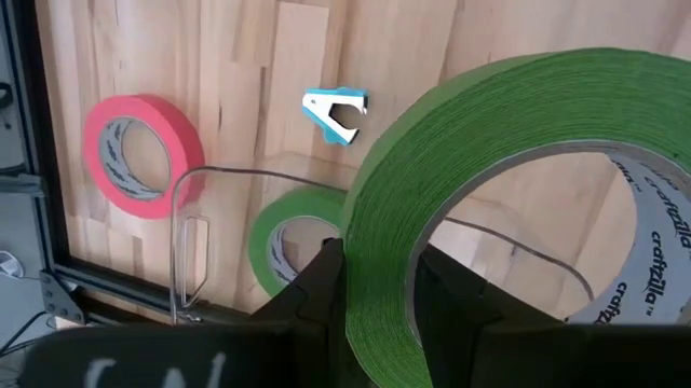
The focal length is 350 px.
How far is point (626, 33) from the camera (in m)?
0.226
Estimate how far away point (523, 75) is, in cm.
7.7
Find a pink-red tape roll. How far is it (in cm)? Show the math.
Pixel: (145, 203)
Endpoints: (88, 116), (178, 178)
Size in the image = √((178 − 88)² + (178 − 116)²) = 109 px
True size ≈ 10.6 cm
Distance from the camera = focal length × true size / size in the image = 350 × 10.6 / 109 = 34.0 cm
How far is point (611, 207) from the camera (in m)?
0.260
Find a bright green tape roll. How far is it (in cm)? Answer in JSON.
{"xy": [596, 100], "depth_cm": 7.9}
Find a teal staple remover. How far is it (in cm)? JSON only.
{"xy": [320, 98], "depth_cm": 27.7}
